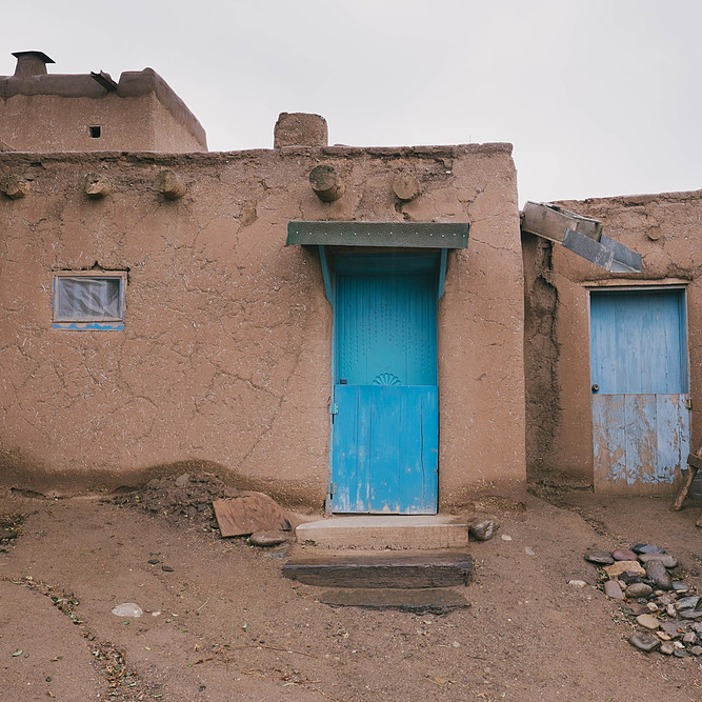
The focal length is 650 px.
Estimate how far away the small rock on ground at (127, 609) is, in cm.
385.8
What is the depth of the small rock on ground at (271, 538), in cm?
481.2
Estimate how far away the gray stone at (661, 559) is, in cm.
463.3
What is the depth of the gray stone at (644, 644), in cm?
380.9
